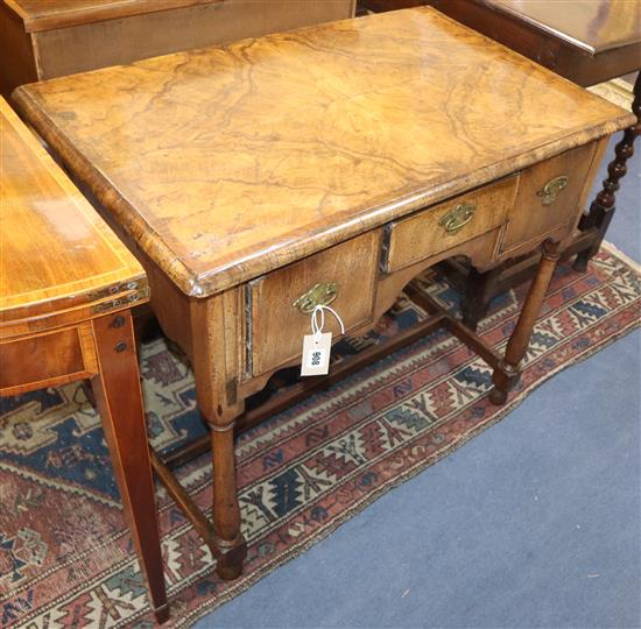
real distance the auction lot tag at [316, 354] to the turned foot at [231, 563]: 0.5 m
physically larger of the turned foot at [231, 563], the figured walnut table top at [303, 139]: the figured walnut table top
